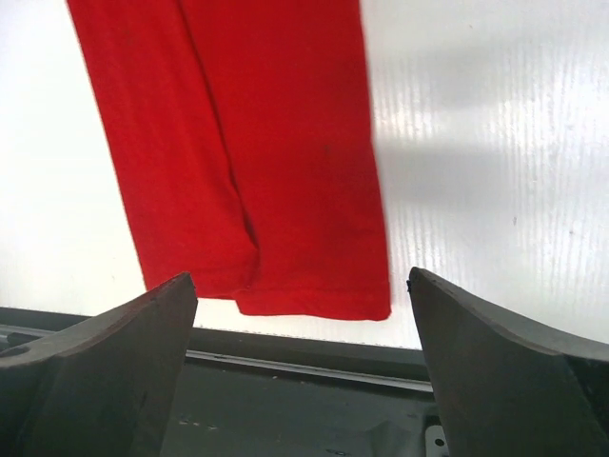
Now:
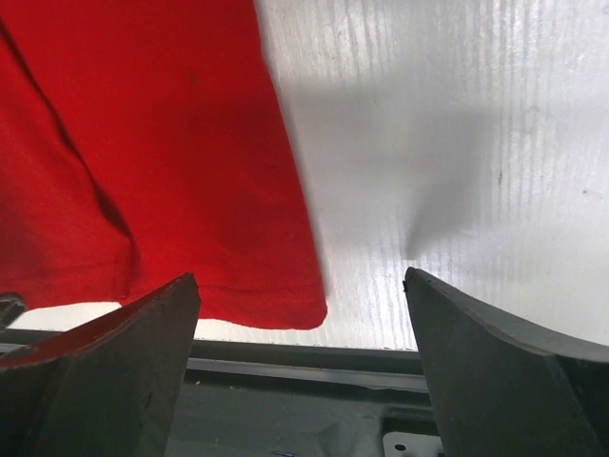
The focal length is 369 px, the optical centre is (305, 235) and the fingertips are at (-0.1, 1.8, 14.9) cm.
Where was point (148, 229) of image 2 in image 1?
[271, 242]
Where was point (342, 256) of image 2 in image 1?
[405, 271]
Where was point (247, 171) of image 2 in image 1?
[349, 204]
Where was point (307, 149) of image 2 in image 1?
[389, 191]
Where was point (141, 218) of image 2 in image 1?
[268, 234]
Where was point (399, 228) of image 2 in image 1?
[446, 252]
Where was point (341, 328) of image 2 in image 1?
[399, 329]
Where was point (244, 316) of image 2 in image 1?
[329, 314]
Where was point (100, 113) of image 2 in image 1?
[258, 164]
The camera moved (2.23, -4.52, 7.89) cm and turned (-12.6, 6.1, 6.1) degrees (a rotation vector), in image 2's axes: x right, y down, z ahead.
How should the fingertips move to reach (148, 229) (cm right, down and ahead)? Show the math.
Match in image 1: (271, 242)
Lens distortion: small
With the camera's turn undone = (271, 242) rotated by (12.6, -6.1, -6.1) degrees = (226, 165)
Parallax in x = 226 - 148 = 78 px
Pixels from centre = 226 - 305 = -79 px
Depth = (focal length * move right - pixels from centre * move ahead) / parallax = (369 * 2.23 - (-79) * 7.89) / 78 = (822.87 - (-623.31)) / 78 = 1446.18 / 78 = 18.5 cm
Right of the camera = (x - centre x) * depth / focal length = (148 - 305) * 18.5 / 369 = -7.9 cm
Down from the camera = (y - centre y) * depth / focal length = (229 - 235) * 18.5 / 369 = -0.3 cm
Offset = (right, down, depth) - fingertips = (-7.9, -0.3, 18.5) - (-0.1, 1.8, 14.9) = (-7.8, -2.1, 3.6) cm
Between the fingers? no
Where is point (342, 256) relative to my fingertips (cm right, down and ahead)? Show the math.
Match in image 1: (405, 271)
Lens distortion: small
With the camera's turn undone = (405, 271) rotated by (12.6, -6.1, -6.1) degrees = (363, 181)
Parallax in y = 181 - 256 = -75 px
Pixels from centre = 181 - 235 = -54 px
Depth = (focal length * move down - pixels from centre * move ahead) / parallax = (369 * (-4.52) - (-54) * 7.89) / (-75) = (-1667.88 - (-426.06)) / (-75) = -1241.82 / (-75) = 16.6 cm
Right of the camera = (x - centre x) * depth / focal length = (342 - 305) * 16.6 / 369 = 1.7 cm
Down from the camera = (y - centre y) * depth / focal length = (256 - 235) * 16.6 / 369 = 0.9 cm
Offset = (right, down, depth) - fingertips = (1.7, 0.9, 16.6) - (-0.1, 1.8, 14.9) = (1.8, -0.9, 1.7) cm
Between the fingers? no
